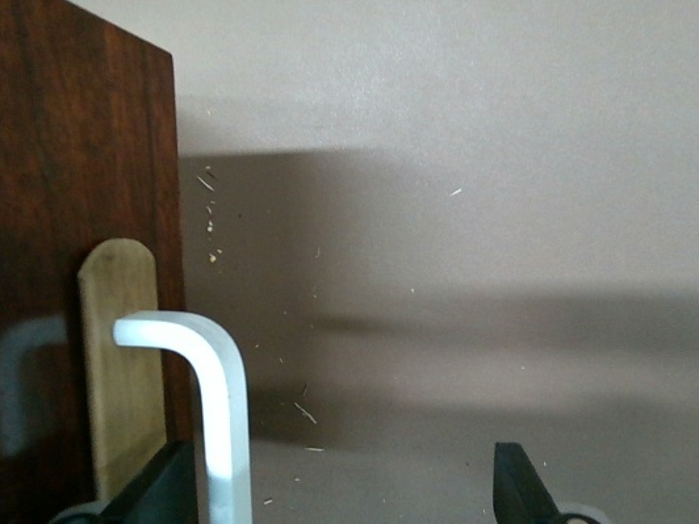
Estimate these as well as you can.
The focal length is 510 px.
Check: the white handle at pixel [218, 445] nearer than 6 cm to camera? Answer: No.
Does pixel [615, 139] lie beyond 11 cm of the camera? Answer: Yes.
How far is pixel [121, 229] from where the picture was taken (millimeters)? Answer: 149 mm, roughly.
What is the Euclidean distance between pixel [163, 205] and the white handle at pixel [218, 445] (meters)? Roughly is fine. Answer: Close to 0.08 m.
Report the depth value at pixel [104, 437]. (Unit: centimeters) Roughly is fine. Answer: 14 cm.
